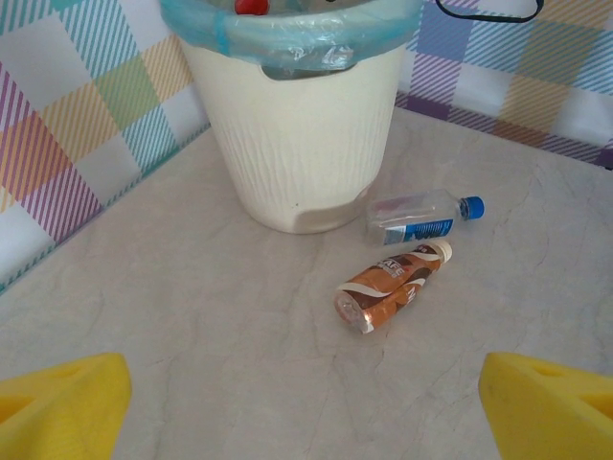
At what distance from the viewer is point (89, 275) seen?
1.688 ft

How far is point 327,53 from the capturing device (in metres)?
0.31

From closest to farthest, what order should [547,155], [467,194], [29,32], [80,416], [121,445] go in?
[80,416]
[121,445]
[29,32]
[467,194]
[547,155]

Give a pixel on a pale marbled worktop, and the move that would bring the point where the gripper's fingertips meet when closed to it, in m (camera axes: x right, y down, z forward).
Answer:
(191, 316), offset (-0.137, 0.070, 0.371)

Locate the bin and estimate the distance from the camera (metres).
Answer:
(297, 143), 0.397 metres

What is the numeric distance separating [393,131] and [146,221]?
44.4cm

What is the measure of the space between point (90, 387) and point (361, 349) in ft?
1.24

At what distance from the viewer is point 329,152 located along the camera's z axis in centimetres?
41.5

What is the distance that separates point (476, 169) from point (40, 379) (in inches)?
24.85

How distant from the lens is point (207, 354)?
432 millimetres

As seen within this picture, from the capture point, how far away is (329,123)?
0.38m

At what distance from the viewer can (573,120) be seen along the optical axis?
62.6 centimetres

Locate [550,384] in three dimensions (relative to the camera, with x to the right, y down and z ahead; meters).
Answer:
(0.048, 0.030, 0.072)

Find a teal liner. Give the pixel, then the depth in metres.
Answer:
(288,38), 0.300 metres

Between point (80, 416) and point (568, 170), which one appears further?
point (568, 170)

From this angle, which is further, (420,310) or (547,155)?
(547,155)

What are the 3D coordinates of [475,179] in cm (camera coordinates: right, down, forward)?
(27.1, -8.0, 58.1)

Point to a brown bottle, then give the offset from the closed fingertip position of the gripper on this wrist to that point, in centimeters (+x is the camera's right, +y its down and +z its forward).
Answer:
[387, 287], offset (9.3, 2.6, 31.4)

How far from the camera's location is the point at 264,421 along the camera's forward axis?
0.38 meters

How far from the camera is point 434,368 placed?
40.5 centimetres

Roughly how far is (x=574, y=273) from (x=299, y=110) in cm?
39.7

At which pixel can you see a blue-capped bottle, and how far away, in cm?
(421, 217), 48.6 cm
